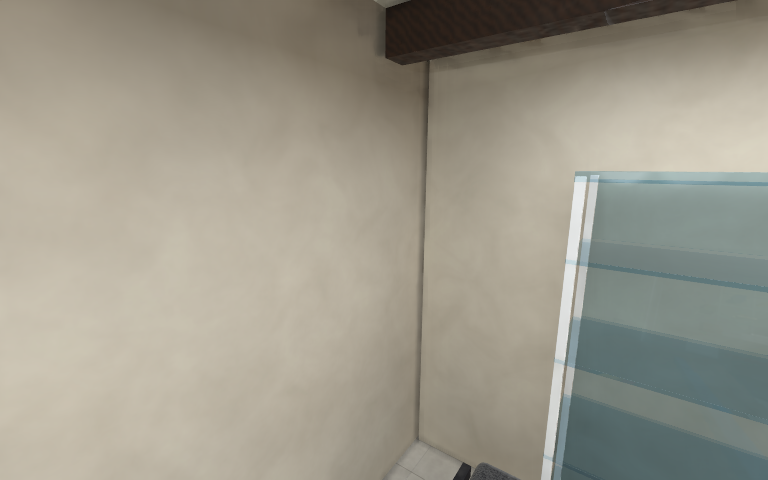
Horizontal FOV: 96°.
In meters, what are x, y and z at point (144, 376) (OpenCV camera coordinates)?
(-0.764, 0.436, 1.111)

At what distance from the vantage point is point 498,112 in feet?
6.747

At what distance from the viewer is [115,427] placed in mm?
1062

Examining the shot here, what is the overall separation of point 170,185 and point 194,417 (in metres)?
0.833

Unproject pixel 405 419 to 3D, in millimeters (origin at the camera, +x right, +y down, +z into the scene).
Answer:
(163, 1357, 2632)

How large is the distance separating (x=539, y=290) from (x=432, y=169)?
3.362ft

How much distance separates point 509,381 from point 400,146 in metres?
1.674

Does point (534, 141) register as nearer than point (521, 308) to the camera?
Yes

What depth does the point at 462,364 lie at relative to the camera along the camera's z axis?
2471 mm

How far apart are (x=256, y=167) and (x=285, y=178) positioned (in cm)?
14.3

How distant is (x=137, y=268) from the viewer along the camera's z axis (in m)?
1.058

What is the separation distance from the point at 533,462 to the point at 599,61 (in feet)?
7.908

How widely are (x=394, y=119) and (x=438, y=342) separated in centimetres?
158.5

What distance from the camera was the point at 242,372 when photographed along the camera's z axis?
55.40 inches

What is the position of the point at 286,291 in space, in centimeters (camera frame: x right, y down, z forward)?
(-43.2, 22.8, 154.2)

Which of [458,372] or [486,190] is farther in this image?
[458,372]

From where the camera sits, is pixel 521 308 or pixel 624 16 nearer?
pixel 624 16

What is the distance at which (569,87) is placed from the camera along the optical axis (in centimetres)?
183.0

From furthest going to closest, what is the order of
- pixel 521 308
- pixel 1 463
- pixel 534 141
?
pixel 521 308 > pixel 534 141 > pixel 1 463

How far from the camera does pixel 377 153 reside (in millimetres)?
1957

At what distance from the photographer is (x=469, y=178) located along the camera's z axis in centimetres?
222.4

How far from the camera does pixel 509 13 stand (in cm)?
141.7

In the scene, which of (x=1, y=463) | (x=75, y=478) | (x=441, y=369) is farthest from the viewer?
(x=441, y=369)
